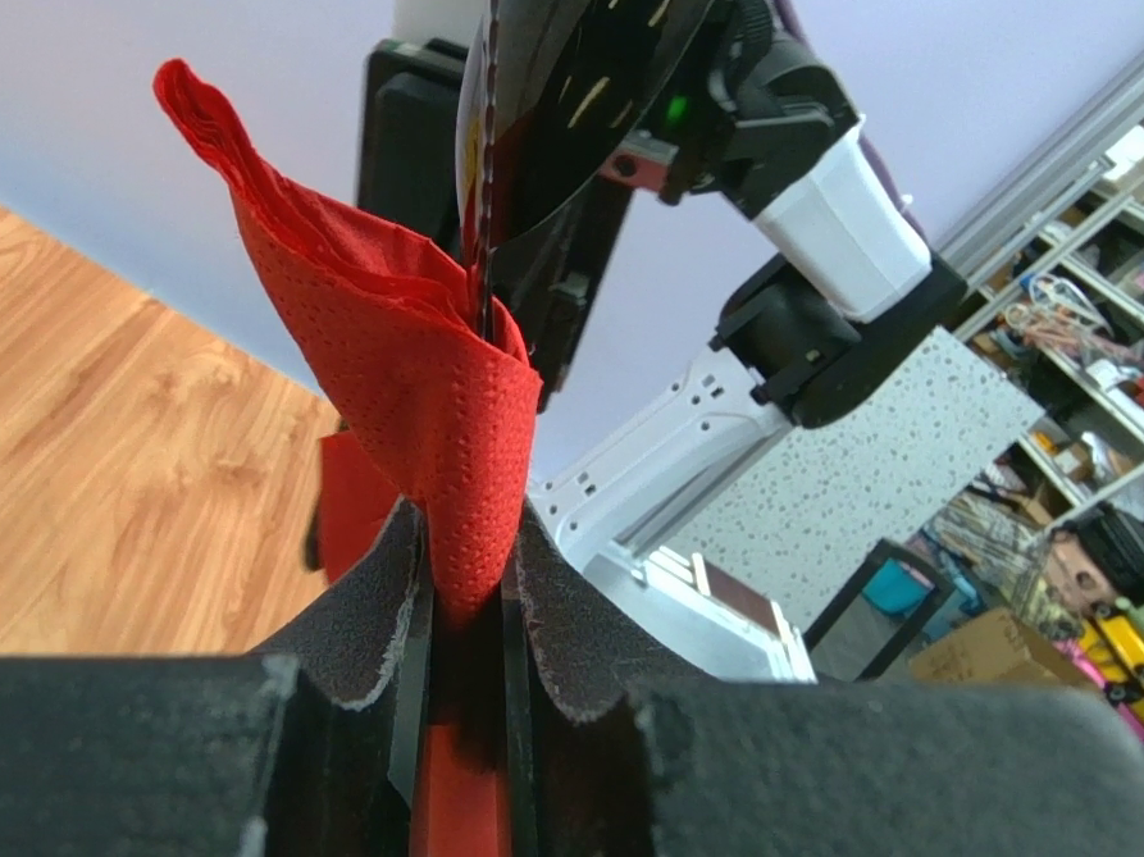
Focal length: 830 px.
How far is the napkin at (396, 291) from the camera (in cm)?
11.9
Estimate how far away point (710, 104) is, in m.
0.28
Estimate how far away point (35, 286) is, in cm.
69.8
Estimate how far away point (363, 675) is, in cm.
7.1
